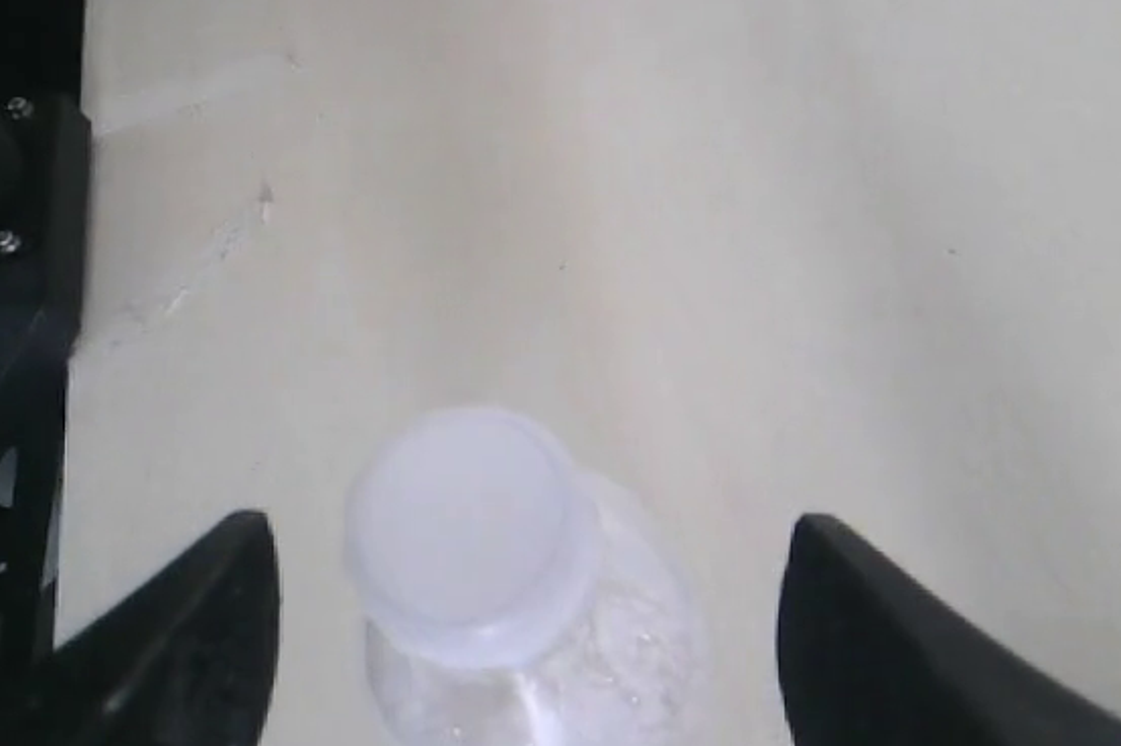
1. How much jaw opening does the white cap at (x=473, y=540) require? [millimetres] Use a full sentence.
The white cap at (x=473, y=540) is approximately 32 millimetres in width.
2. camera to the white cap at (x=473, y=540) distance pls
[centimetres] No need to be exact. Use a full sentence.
In this image, the depth of the white cap at (x=473, y=540) is roughly 12 centimetres.
